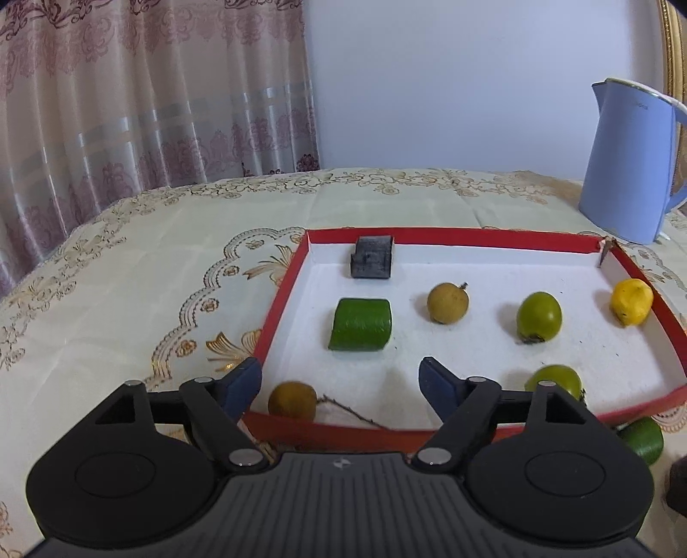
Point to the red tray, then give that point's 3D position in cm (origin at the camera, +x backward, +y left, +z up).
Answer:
(472,238), at (-27.6, -12.0, 4.2)

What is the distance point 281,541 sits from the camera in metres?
0.04

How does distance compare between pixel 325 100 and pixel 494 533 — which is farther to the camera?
pixel 325 100

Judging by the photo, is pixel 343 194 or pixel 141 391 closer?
pixel 141 391

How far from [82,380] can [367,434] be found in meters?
0.23

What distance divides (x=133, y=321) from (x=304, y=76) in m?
1.17

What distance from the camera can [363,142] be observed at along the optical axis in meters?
1.15

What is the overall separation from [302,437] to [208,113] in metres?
0.95

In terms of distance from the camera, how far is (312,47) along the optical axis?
98.5cm

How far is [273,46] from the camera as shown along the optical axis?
91.3 cm

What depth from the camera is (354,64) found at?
3.188 feet

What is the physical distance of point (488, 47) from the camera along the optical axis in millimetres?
738

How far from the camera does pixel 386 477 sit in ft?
0.18

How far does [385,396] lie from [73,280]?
1.348 ft

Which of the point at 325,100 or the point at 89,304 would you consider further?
the point at 325,100

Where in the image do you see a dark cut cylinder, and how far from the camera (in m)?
(372, 258), 0.256 m

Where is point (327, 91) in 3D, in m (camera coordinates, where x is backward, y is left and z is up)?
(-1.079, 0.055, 0.745)

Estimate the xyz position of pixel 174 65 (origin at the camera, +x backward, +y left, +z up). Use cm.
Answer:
(-63.6, 45.8, 60.0)

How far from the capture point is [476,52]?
2.519 ft
